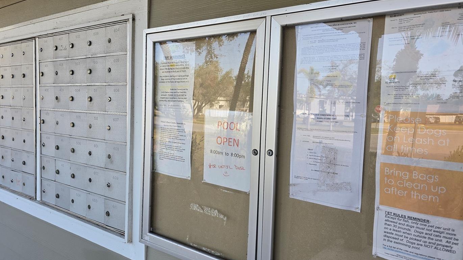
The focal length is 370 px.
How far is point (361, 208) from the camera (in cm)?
103.1
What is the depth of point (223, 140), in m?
1.257
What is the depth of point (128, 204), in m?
1.566
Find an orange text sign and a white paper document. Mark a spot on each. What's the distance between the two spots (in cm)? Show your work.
Orange text sign: pixel (427, 136), depth ≈ 93.5 cm
White paper document: pixel (330, 113), depth ≈ 105.7 cm
Gap across the image ≈ 21.5 cm
Depth gap = 105.7 - 93.5 = 12.2 cm
Straight-line distance = √(gap across the image² + depth gap²) = √(21.5² + 12.2²) = 24.7 cm
